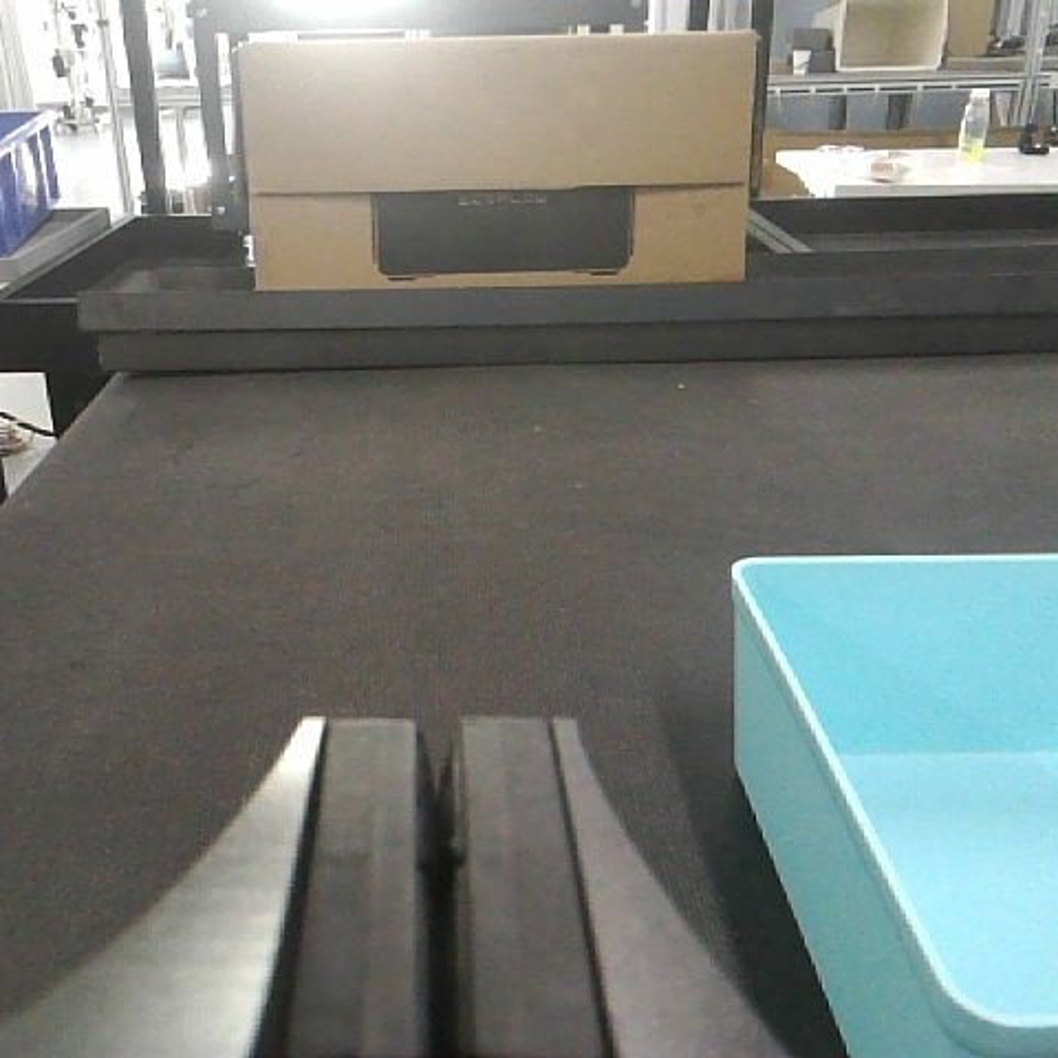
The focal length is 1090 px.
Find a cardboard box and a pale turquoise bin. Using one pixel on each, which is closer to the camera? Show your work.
Cardboard box: pixel (448, 159), depth ≈ 99.2 cm
Pale turquoise bin: pixel (942, 710), depth ≈ 50.2 cm
Depths: 50.2 < 99.2
Answer: pale turquoise bin
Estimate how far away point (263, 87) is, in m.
0.971
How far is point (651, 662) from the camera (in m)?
0.589
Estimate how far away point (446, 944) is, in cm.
8.4
